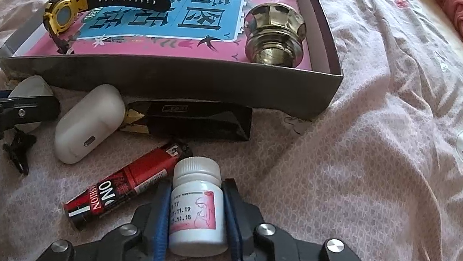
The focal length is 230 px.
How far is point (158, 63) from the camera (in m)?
0.123
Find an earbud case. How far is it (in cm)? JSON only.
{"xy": [89, 123], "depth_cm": 12.6}
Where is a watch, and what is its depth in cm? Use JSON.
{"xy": [66, 15], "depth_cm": 19.7}
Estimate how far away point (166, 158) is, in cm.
12.4
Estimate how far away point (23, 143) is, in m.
0.133
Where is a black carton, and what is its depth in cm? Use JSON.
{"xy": [197, 120], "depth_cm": 13.0}
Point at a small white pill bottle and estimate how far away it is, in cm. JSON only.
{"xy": [197, 209], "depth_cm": 9.3}
